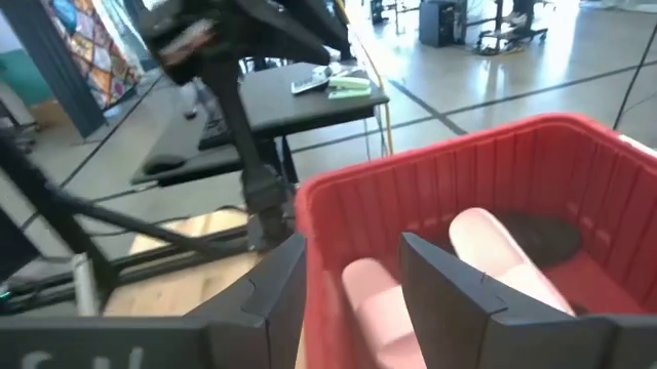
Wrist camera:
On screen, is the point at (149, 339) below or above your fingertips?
The point at (149, 339) appears below the fingertips in the picture.
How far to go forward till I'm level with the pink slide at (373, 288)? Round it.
Something like 33 cm.
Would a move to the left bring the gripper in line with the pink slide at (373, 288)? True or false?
False.
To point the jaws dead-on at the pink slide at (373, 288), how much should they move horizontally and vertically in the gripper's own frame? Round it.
The gripper should go 6 cm right and 27 cm down.
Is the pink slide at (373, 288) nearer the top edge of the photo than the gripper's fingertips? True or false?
False.
